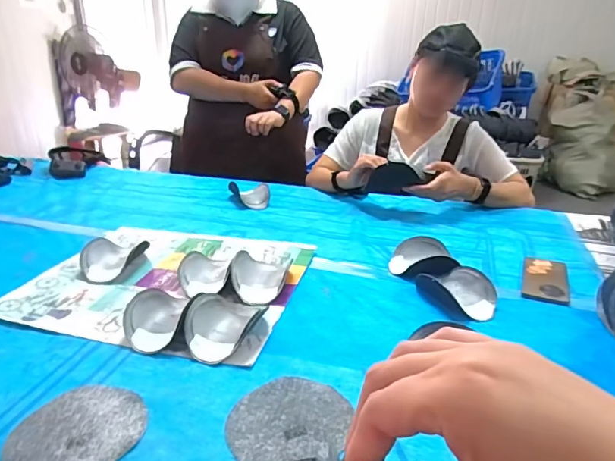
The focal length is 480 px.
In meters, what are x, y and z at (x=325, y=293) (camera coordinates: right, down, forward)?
(0.031, 0.108, 0.826)

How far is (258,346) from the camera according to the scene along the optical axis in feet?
2.267

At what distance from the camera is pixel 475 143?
1321mm

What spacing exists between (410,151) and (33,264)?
3.234 ft

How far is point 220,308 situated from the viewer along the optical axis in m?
0.724

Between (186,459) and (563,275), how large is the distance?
0.734m

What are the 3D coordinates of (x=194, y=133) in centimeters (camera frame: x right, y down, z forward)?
(-39.0, -33.4, 163.6)

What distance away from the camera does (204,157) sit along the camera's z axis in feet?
5.391

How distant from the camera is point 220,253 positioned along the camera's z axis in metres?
0.965

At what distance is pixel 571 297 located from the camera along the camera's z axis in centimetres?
82.9

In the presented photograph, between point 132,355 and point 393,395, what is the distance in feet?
1.924

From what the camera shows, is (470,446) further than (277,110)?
No

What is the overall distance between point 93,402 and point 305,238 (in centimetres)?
57.2

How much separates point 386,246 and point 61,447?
2.281ft

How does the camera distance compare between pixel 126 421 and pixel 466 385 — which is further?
pixel 126 421

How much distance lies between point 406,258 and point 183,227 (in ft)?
1.682

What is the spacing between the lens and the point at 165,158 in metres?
2.155

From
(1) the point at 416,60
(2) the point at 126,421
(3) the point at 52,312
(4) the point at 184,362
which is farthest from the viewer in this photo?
(1) the point at 416,60

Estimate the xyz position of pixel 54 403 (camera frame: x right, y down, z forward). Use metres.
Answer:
(-0.312, 0.213, 0.584)

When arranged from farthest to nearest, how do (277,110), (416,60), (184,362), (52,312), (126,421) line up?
1. (277,110)
2. (416,60)
3. (52,312)
4. (184,362)
5. (126,421)

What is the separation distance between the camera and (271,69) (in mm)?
1526

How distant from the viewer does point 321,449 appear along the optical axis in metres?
0.524

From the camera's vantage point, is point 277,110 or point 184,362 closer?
point 184,362
